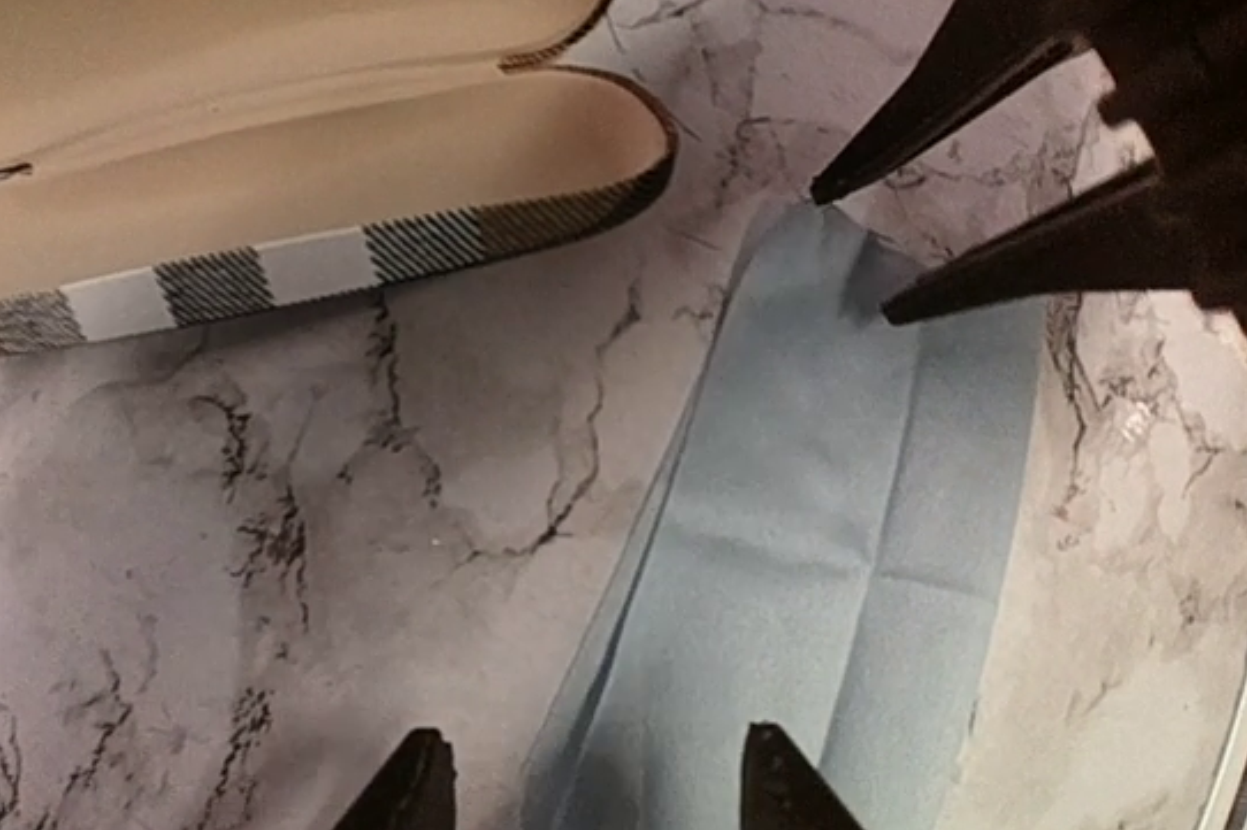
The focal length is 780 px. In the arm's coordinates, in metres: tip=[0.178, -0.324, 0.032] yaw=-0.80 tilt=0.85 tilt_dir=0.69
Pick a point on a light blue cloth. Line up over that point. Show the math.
Light blue cloth: at (813, 566)
Where the gripper would land: (584, 748)
Gap right in the image ~ 0.041 m
Gap up in the image ~ 0.029 m
Image right, in the arm's axes = (cos(yaw), sin(yaw)) = (cos(-0.80), sin(-0.80)) = (0.697, -0.717)
Image up, in the arm's axes = (-sin(yaw), cos(yaw)) = (0.717, 0.697)
Move = gap right * image right + gap up * image up = 0.041 * (0.697, -0.717) + 0.029 * (0.717, 0.697) = (0.049, -0.009) m
New position = tip + move = (0.178, -0.324) + (0.049, -0.009) = (0.227, -0.333) m
Distance to move = sqrt(0.049**2 + (-0.009)**2) = 0.050 m
Lined up before the move (within 0.02 m)? 0.050 >= 0.02, so no
